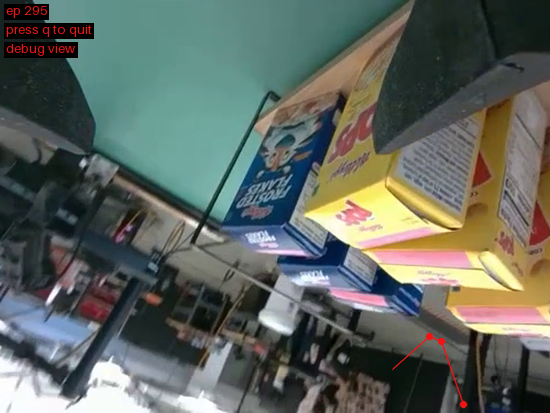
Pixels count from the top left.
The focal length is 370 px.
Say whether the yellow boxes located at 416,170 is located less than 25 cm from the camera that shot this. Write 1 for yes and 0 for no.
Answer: 1
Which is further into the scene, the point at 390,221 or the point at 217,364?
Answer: point at 217,364
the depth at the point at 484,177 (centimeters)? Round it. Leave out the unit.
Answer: 19
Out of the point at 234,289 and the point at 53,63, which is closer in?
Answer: point at 53,63
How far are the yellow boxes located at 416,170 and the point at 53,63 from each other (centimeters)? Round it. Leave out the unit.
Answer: 13
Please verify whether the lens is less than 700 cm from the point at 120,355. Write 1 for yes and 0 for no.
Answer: 1
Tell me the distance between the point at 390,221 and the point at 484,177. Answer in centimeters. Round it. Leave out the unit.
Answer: 6
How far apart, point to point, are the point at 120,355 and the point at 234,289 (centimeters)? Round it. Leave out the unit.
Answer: 170
